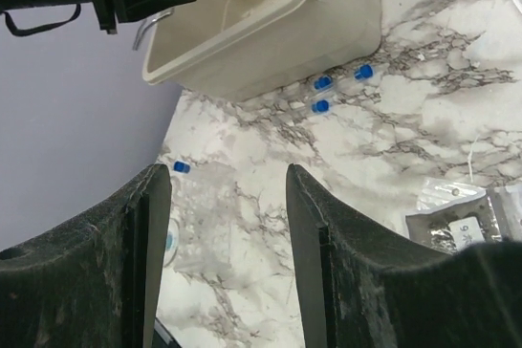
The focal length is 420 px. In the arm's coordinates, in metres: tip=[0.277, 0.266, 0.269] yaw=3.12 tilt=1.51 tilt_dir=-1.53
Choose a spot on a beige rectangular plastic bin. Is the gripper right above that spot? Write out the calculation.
Beige rectangular plastic bin: at (279, 22)
Spot straight below the gripper: (503, 286)
Gap right in the image ≈ -0.070 m
Gap up in the image ≈ 0.226 m
Image right, in the arm's axes = (cos(yaw), sin(yaw)) = (cos(3.12), sin(3.12)) = (-1.000, 0.022)
Image up, in the arm's axes = (-sin(yaw), cos(yaw)) = (-0.022, -1.000)
Move = gap right × image right + gap up × image up = -0.070 × (-1.000, 0.022) + 0.226 × (-0.022, -1.000) = (0.065, -0.228) m
Target = tip + move = (0.277, 0.266) + (0.065, -0.228) = (0.342, 0.038) m
Length of the move = √(0.065² + (-0.228)²) = 0.237 m
Lined up (within 0.02 m)? 0.237 ≥ 0.02, so no
